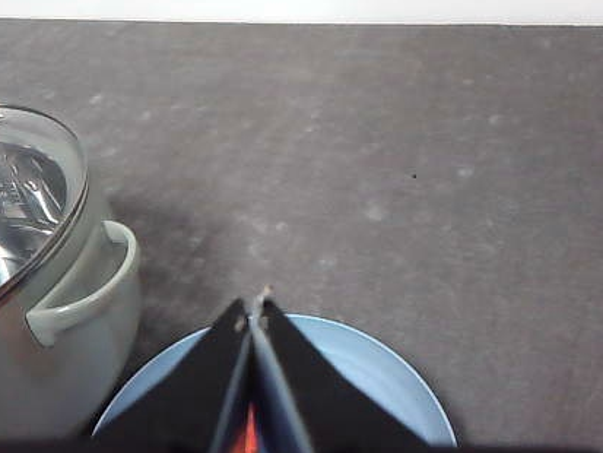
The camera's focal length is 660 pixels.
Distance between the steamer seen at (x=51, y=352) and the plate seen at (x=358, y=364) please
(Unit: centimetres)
Roughly 17.8 centimeters
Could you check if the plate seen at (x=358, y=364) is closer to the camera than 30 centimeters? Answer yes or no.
No
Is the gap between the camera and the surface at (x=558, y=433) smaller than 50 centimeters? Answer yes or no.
Yes
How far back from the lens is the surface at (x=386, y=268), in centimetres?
Roughly 47.7 centimeters
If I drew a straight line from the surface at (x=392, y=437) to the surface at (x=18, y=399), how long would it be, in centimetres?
Roughly 29.4 centimeters
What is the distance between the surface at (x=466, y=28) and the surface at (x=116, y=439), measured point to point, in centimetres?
Roughly 73.5 centimeters
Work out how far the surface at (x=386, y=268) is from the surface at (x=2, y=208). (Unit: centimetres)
Roughly 27.4 centimeters
